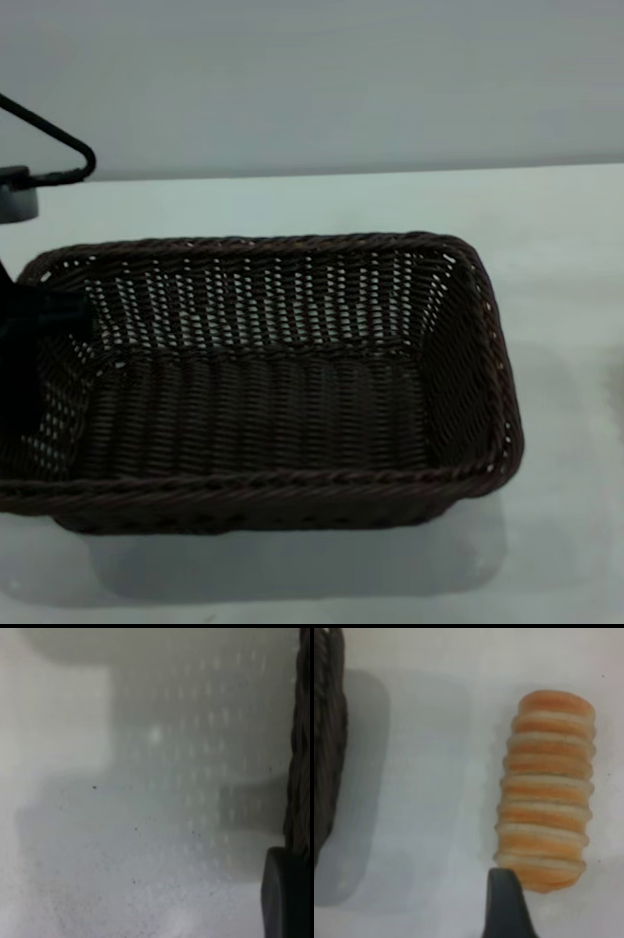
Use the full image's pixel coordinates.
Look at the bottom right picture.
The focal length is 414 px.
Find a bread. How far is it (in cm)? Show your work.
Pixel: (548, 788)
Edge pixels: (536, 890), (558, 690)
Size in the image = √((558 − 536)² + (890 − 690)²) = 201 px
Real size ≈ 14.2 cm
Distance from the camera = focal length × real size / size in the image = 414 × 14.2 / 201 = 29.2 cm
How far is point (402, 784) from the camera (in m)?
0.339
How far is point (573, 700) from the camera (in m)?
0.296
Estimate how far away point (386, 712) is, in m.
0.355
